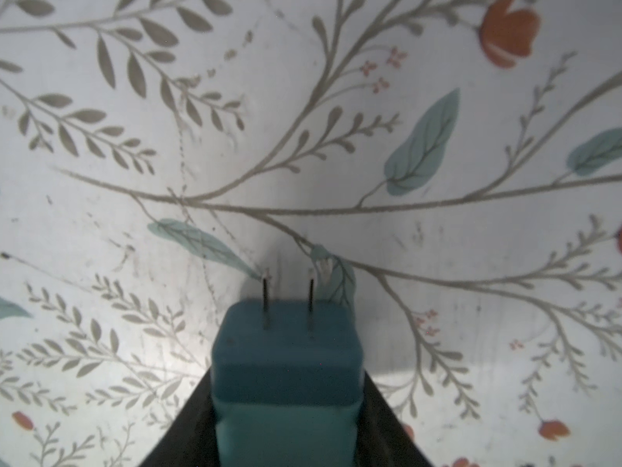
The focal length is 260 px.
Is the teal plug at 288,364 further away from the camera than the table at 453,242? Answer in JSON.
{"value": false}

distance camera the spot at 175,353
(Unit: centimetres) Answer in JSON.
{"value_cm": 9.5}

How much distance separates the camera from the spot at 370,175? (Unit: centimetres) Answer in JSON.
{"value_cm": 8.2}

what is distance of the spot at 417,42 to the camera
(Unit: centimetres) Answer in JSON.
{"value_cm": 7.4}

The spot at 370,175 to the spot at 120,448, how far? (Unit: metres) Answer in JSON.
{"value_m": 0.143}

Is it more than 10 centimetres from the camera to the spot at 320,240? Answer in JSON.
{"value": false}

